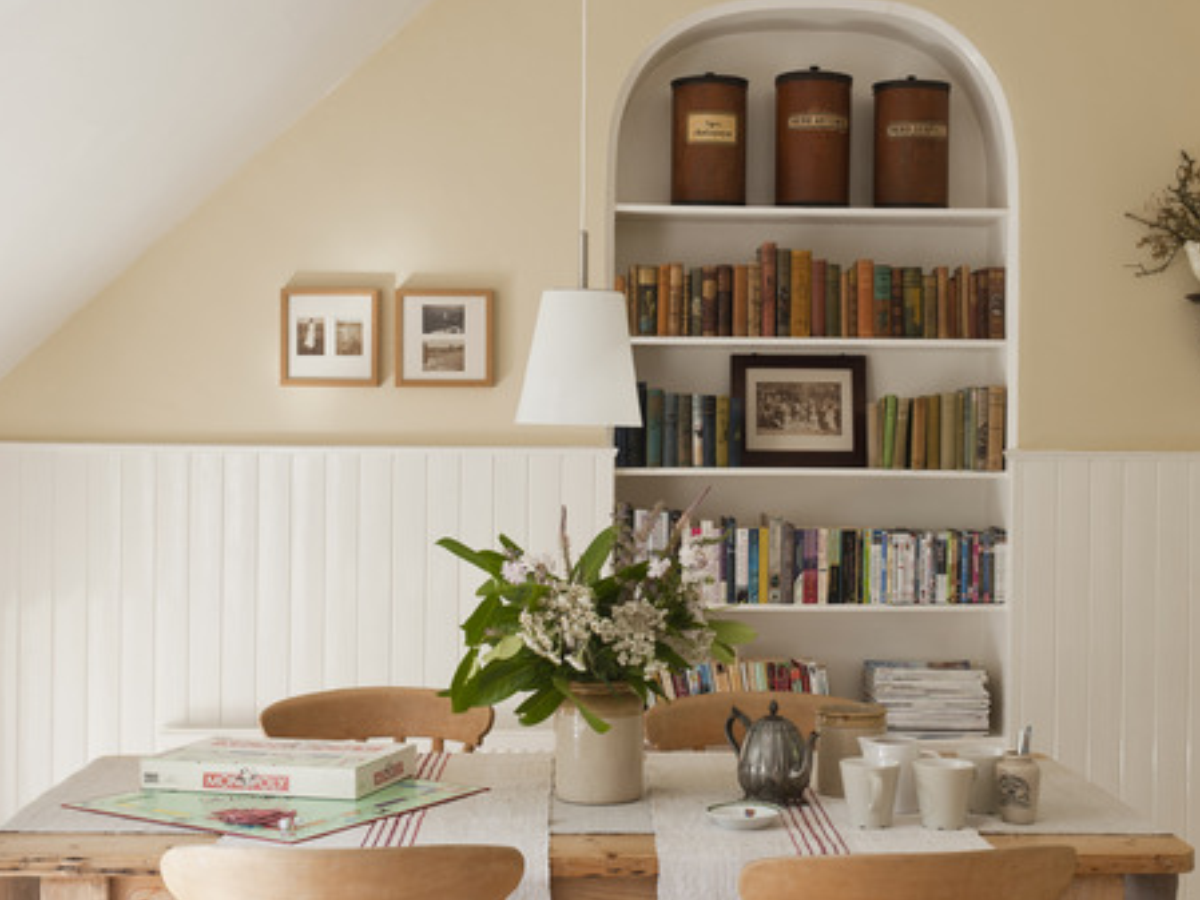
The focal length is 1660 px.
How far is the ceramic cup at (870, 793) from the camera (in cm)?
251.6
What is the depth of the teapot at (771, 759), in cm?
263.9
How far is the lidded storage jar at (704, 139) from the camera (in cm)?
446.9
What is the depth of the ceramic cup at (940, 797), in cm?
250.8
